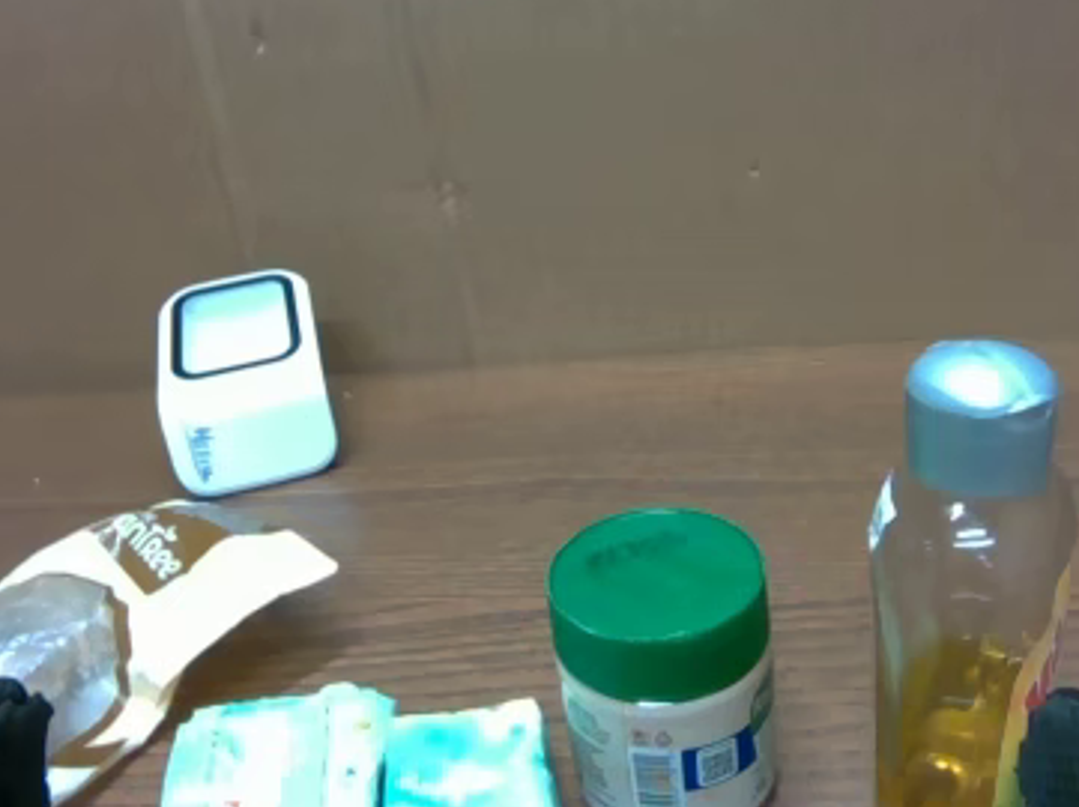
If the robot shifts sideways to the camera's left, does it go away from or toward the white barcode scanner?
Toward

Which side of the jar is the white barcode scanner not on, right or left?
Right

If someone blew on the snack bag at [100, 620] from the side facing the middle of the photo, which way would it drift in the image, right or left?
Left

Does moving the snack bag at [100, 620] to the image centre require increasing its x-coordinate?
Yes

